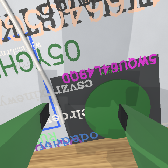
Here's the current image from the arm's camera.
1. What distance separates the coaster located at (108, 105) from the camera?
~0.157 metres.
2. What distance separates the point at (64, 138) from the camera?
~0.177 metres.
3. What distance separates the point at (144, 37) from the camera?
~0.137 metres.
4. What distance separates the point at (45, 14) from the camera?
~0.129 metres.
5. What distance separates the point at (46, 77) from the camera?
~0.148 metres.
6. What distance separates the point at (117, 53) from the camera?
~0.141 metres.
